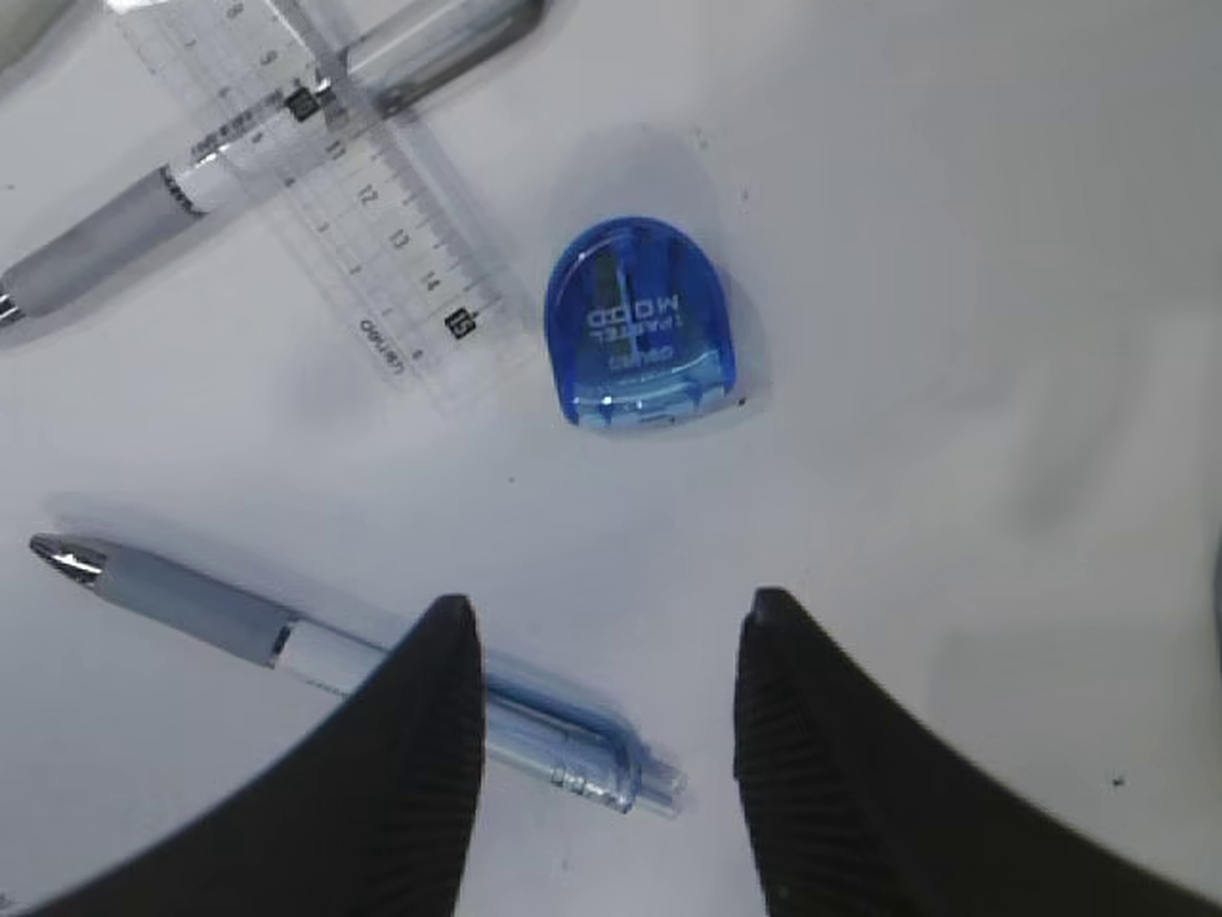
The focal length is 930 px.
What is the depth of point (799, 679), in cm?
9.3
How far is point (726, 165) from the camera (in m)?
0.194
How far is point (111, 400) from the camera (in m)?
0.197
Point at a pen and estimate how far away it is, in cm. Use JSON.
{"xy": [545, 736], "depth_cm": 20.6}
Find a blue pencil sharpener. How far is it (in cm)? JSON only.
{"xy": [638, 319], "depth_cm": 18.0}
